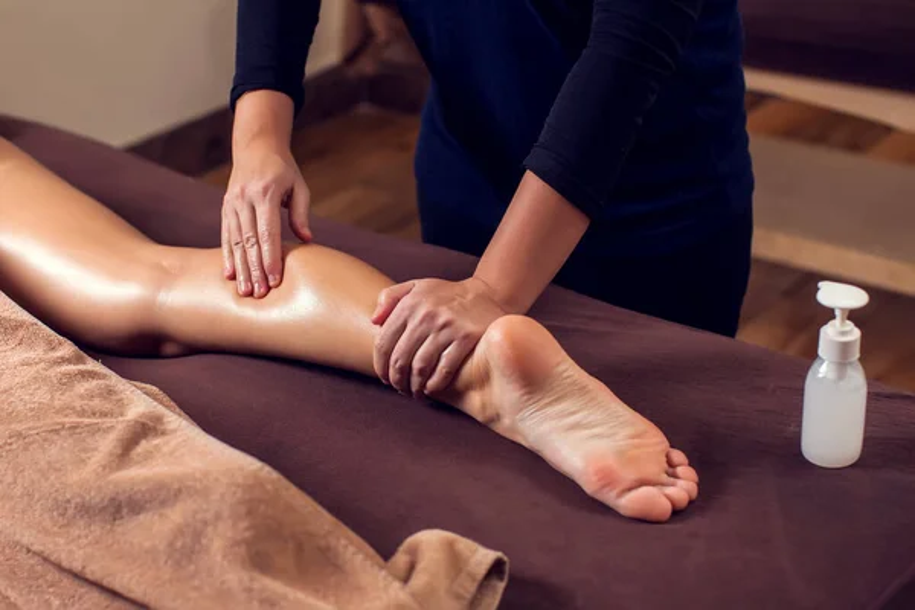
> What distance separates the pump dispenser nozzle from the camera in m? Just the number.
1.56
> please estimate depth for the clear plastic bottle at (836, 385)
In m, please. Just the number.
1.59
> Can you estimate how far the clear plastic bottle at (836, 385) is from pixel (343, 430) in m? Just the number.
0.44
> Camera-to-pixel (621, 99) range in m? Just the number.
1.66
